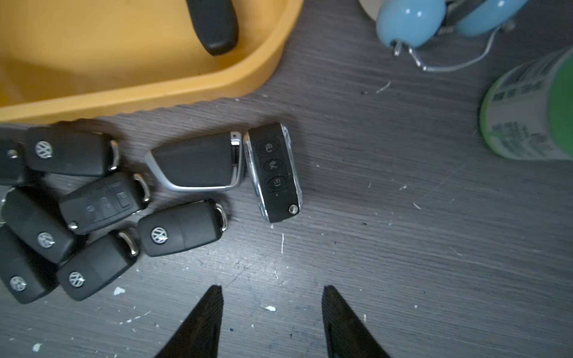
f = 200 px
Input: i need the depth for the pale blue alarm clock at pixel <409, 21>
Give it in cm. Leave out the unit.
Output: 10.8
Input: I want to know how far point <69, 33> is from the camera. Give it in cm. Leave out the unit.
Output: 15.3
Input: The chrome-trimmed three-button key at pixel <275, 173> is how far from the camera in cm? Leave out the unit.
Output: 14.4
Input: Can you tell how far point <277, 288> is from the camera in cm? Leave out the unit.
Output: 17.4
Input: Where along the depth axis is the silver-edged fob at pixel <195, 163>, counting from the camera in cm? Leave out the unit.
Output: 15.2
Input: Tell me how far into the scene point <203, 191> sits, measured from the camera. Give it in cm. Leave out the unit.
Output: 15.7
